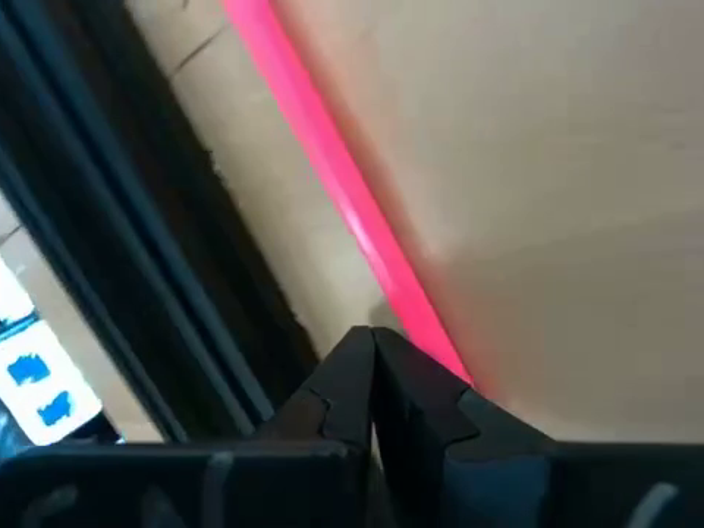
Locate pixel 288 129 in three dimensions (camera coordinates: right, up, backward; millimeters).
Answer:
(-13, 26, -94)

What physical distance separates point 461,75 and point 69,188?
0.124m

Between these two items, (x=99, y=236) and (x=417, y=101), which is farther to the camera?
(x=99, y=236)

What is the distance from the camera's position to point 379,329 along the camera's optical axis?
0.102 m

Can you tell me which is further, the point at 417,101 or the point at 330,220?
the point at 330,220

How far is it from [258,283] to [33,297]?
17.6 cm

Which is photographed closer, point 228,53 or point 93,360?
point 228,53

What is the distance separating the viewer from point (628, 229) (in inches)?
2.72

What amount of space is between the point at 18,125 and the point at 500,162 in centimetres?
13.7

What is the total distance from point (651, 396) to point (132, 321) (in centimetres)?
14.0

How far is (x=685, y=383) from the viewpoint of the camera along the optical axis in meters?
0.075

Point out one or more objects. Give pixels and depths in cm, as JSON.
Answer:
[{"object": "pink pencil", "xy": [336, 192], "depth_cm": 8.8}]

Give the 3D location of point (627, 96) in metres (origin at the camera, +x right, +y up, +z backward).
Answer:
(0.035, 0.021, -0.062)

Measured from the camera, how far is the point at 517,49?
0.216 ft

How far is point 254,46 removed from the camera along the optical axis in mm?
85

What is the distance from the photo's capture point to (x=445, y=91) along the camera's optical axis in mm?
74

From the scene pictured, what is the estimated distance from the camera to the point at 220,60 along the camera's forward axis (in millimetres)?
95

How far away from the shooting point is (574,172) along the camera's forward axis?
6.9 cm
